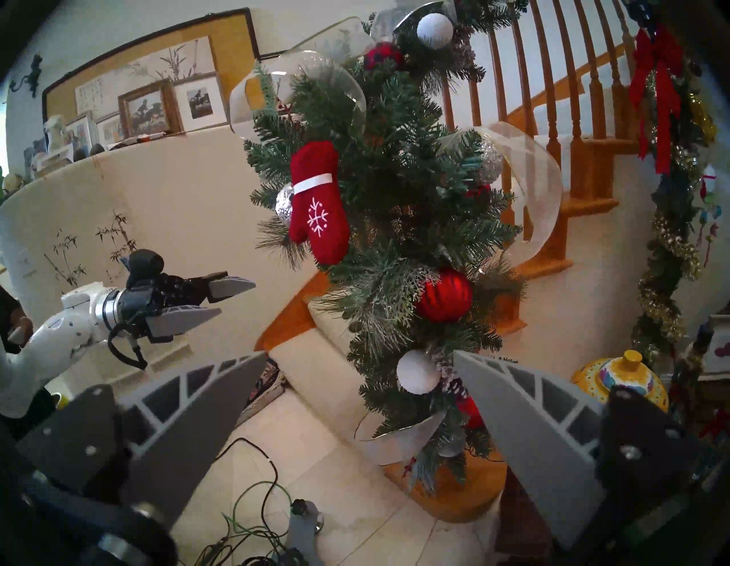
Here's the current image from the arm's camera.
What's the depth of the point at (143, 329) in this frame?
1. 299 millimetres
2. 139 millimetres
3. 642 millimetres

1. 299 millimetres

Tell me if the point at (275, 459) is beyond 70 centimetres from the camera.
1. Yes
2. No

1. Yes

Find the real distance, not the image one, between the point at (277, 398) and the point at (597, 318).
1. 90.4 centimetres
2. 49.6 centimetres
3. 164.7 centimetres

3. 164.7 centimetres

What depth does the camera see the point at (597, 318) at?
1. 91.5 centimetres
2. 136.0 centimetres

1. 91.5 centimetres

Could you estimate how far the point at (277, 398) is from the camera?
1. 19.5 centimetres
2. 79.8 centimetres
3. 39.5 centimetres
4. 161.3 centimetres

4. 161.3 centimetres

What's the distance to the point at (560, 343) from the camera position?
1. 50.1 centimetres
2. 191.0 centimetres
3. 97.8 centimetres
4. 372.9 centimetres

3. 97.8 centimetres

